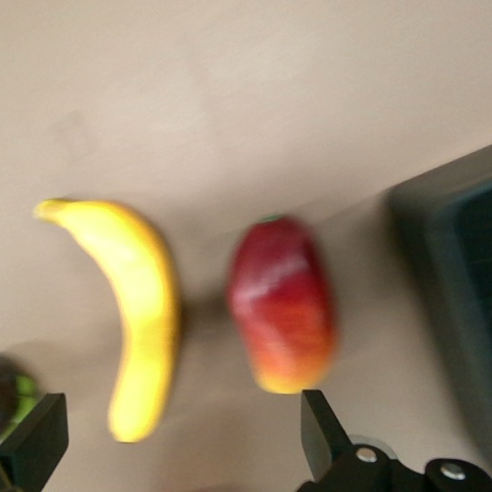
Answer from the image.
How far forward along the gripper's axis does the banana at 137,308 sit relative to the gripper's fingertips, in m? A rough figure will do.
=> About 0.10 m
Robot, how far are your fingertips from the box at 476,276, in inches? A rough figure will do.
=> About 9 in
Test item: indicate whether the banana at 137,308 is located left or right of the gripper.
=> Left
